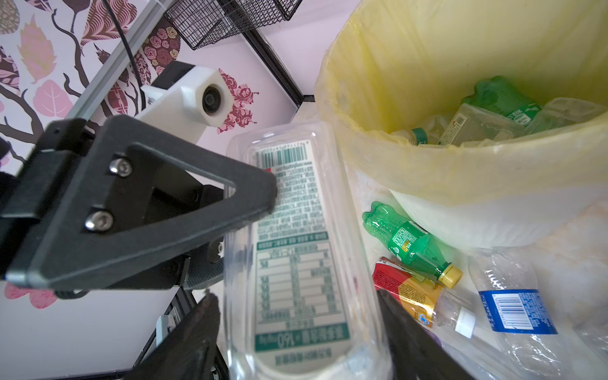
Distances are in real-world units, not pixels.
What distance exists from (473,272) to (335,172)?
0.336 meters

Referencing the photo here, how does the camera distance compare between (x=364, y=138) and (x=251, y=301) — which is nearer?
(x=251, y=301)

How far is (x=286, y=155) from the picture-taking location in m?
0.091

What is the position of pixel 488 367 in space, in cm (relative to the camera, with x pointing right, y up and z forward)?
(24.7, -22.3, 27.3)

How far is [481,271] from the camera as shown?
0.285 m

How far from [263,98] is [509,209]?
0.694 metres

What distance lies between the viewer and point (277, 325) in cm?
6.4

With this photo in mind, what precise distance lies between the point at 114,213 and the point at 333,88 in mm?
211

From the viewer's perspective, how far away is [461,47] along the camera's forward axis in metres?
0.297

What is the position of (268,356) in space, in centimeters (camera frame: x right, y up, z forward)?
(-0.8, -4.9, 6.3)

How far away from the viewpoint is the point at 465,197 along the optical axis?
0.471ft

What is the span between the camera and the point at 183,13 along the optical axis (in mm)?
514

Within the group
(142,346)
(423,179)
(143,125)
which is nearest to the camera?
(143,125)

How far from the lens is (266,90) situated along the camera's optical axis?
0.737m

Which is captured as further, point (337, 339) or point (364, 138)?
point (364, 138)

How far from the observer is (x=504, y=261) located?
0.274 m

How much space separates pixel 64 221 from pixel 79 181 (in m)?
0.014

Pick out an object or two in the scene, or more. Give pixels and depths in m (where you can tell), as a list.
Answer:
- bin (494, 157): 0.115 m
- clear bottle (292, 230)
